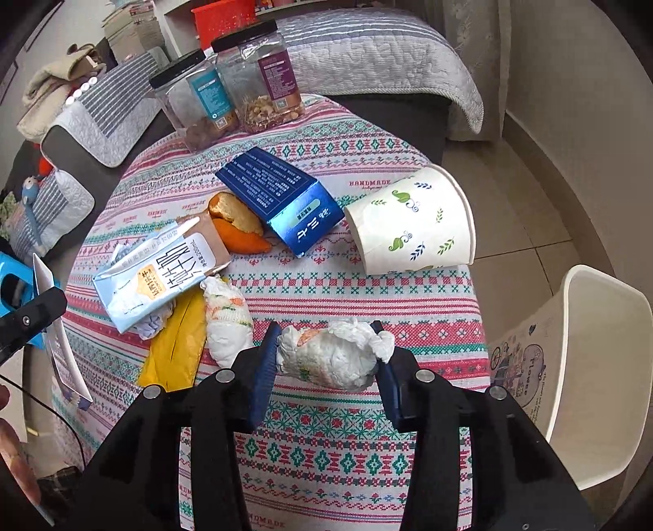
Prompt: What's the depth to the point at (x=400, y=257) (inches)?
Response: Depth: 6.3 in.

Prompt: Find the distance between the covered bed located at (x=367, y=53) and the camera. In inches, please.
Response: 11.3 in from the camera.

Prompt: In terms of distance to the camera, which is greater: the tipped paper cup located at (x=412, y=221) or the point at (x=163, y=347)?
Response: The point at (x=163, y=347) is the more distant one.

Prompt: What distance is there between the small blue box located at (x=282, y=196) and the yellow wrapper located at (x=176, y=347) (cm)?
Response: Roughly 15.9 cm.

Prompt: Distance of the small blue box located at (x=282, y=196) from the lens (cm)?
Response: The camera is 19.6 cm from the small blue box located at (x=282, y=196).

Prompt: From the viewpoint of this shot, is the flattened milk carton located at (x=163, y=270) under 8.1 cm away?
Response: No

